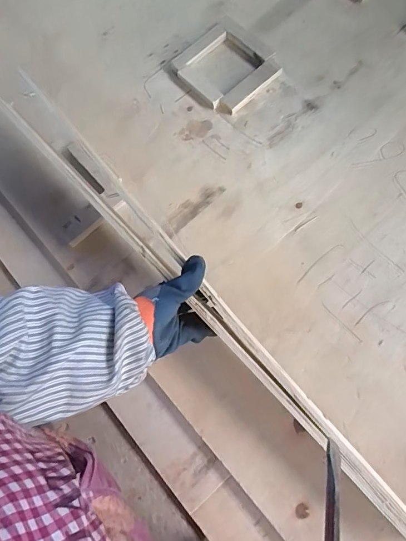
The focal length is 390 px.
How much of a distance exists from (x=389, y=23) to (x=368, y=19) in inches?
1.42

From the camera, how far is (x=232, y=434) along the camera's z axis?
490 mm

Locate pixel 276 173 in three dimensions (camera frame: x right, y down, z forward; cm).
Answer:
(11.2, -14.8, 59.8)

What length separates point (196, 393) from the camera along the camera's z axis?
50.9 centimetres

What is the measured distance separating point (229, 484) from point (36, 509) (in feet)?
1.184

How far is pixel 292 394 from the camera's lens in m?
0.429

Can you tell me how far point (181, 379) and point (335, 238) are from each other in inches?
11.50

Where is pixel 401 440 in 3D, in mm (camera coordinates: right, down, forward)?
(240, 205, 476)

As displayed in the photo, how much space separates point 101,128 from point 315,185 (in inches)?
14.55

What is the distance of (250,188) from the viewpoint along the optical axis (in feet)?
1.949

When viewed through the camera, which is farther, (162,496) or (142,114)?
(142,114)

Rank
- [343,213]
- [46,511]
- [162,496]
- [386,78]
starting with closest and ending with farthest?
[46,511] < [162,496] < [343,213] < [386,78]

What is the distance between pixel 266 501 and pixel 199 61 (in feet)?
2.181

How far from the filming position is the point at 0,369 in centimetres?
30.2

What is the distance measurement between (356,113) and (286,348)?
0.386 m

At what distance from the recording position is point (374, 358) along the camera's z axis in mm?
506

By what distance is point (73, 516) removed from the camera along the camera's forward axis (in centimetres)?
18.9

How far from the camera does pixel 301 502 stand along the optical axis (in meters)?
0.462

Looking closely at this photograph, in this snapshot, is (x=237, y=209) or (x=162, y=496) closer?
(x=162, y=496)

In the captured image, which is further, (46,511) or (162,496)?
(162,496)

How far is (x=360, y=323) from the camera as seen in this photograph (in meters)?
0.520

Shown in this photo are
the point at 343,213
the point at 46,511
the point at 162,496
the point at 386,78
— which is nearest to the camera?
the point at 46,511

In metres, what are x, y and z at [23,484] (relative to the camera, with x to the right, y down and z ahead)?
(-0.085, 0.101, 0.185)
